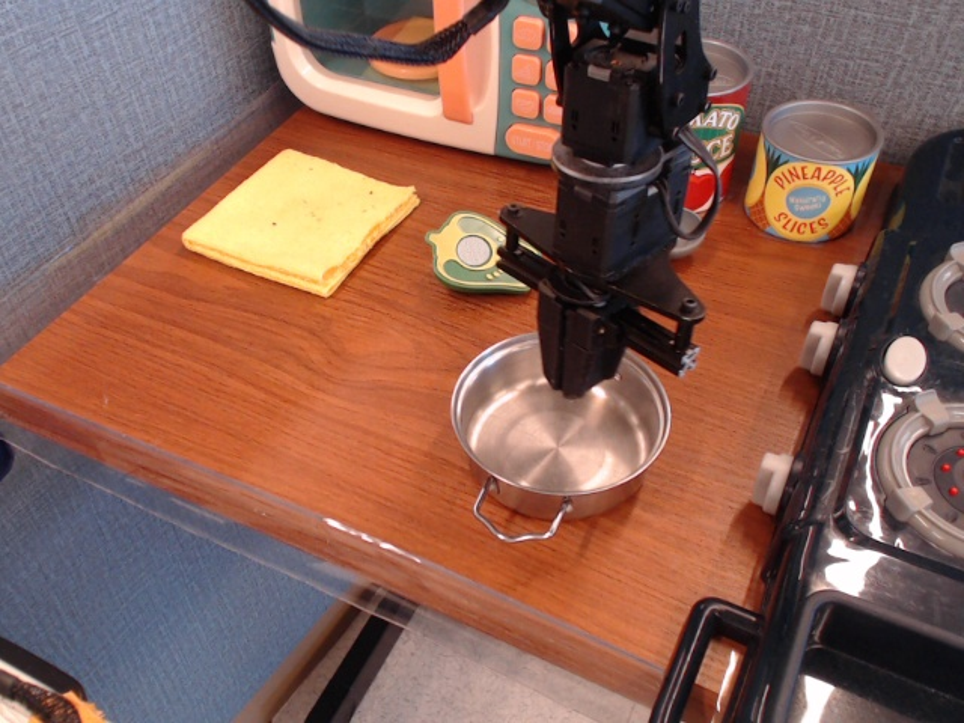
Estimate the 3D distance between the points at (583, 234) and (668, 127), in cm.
5.2
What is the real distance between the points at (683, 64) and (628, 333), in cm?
10.4
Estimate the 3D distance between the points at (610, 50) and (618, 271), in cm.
8.2
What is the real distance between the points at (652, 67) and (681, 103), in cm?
1.7
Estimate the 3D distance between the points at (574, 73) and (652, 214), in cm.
6.5
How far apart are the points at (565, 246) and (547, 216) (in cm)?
3.2
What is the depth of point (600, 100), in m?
0.311
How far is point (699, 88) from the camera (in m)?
0.322
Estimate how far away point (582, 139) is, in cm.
32.4
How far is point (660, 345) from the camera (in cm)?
34.9
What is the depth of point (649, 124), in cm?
31.8
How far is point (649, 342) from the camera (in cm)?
35.2
